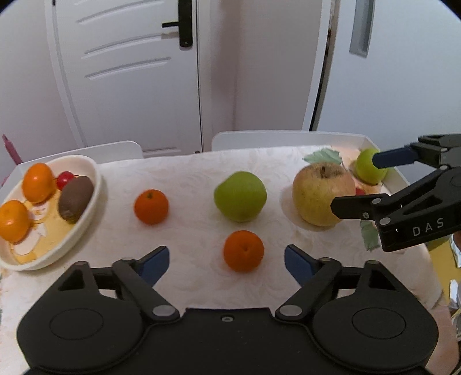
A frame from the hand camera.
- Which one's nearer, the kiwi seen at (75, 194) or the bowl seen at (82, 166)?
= kiwi
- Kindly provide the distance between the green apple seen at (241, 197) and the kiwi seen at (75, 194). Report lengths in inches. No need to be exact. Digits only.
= 7
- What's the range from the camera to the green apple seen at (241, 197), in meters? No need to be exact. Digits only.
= 0.20
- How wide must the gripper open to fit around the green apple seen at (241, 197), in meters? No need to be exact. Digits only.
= 0.05
